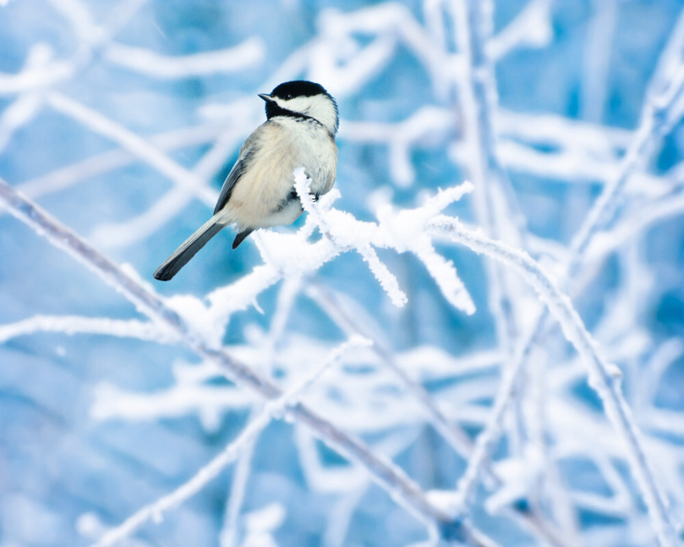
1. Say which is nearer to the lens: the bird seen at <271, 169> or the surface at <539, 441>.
The bird seen at <271, 169>.
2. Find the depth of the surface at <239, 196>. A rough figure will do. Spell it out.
Thirty centimetres.
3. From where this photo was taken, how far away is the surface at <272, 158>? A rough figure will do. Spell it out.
Thirty-one centimetres.
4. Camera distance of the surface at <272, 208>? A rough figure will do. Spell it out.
Thirty centimetres.
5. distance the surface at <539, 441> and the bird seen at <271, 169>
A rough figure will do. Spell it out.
Twenty-three centimetres.
